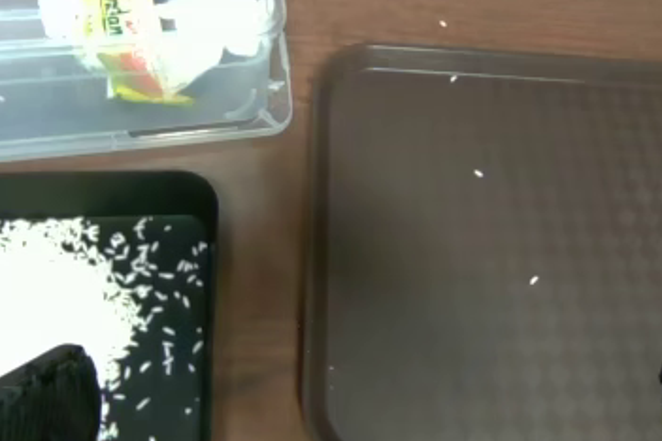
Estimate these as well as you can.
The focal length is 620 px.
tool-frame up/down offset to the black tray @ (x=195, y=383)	Down: 18.7 centimeters
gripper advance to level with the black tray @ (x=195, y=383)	17.6 centimeters
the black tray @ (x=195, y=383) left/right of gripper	Left
